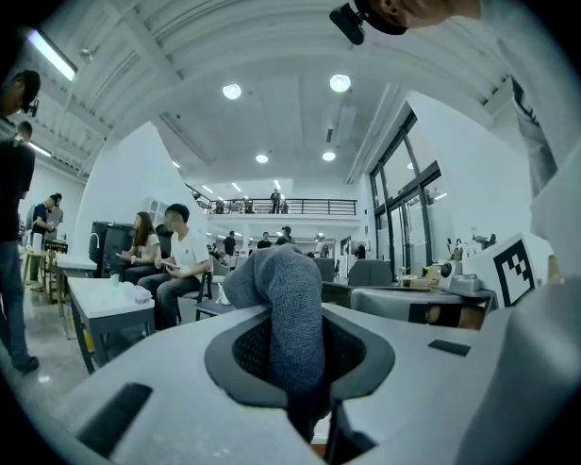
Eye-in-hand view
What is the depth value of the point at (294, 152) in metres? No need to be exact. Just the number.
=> 5.0
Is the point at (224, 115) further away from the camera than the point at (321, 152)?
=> no
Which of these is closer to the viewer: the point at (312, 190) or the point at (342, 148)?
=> point at (342, 148)
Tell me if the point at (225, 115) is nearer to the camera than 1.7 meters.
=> no
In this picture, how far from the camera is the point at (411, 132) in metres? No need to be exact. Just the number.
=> 2.6
